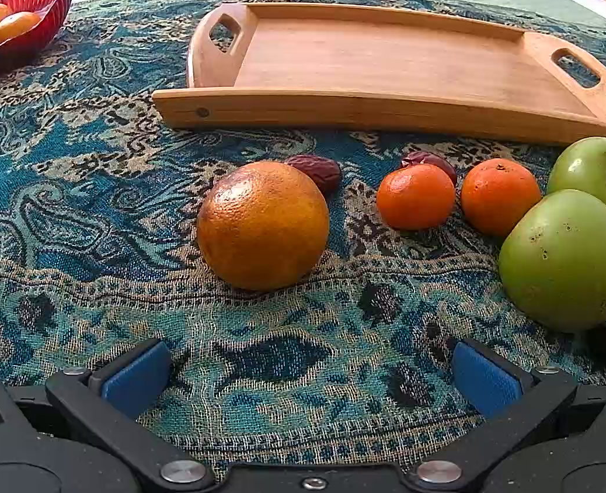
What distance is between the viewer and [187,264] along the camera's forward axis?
18.0cm

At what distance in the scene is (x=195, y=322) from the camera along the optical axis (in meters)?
0.16

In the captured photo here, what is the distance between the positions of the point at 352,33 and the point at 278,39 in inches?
3.04

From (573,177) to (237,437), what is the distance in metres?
0.19

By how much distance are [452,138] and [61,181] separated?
244 millimetres

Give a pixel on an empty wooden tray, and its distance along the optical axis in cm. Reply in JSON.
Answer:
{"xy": [392, 63], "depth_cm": 33.8}

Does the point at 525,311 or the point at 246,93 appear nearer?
the point at 525,311

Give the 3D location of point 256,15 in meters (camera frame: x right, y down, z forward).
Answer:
(-0.053, -0.253, 0.429)

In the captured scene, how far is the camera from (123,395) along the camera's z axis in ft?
0.33

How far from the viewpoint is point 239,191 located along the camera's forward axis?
156 millimetres

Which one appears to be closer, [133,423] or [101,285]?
[133,423]

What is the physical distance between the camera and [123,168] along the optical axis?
9.11 inches

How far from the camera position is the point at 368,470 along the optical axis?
0.06 metres

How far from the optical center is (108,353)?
0.14 metres

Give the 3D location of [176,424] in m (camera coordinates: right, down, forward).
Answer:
(-0.041, 0.057, 0.128)

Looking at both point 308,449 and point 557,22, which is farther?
point 557,22

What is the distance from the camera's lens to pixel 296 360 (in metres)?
0.15

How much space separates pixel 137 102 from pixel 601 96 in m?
0.39
